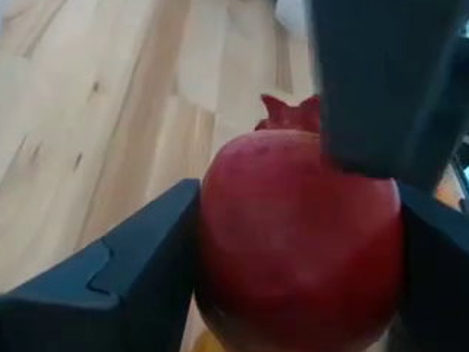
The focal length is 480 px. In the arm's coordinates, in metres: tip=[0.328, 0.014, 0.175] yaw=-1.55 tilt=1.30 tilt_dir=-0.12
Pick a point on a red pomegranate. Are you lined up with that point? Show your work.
Red pomegranate: at (296, 233)
Where the gripper would land if lowered vertically: (296, 200)
Error right in the picture ≈ -0.009 m
Error up in the picture ≈ -0.022 m
Picture right, in the arm's axes = (cos(yaw), sin(yaw)) = (cos(-1.55), sin(-1.55)) = (0.021, -1.000)
Picture up, in the arm's axes = (-sin(yaw), cos(yaw)) = (1.000, 0.021)
Move = error right × picture right + error up × picture up = -0.009 × (0.021, -1.000) + (-0.022) × (1.000, 0.021) = (-0.022, 0.009) m
Target = tip + move = (0.328, 0.014) + (-0.022, 0.009) = (0.306, 0.023) m
Distance to move = √((-0.022)² + 0.009²) = 0.024 m
Lined up (within 0.02 m)? 0.024 ≥ 0.02, so no
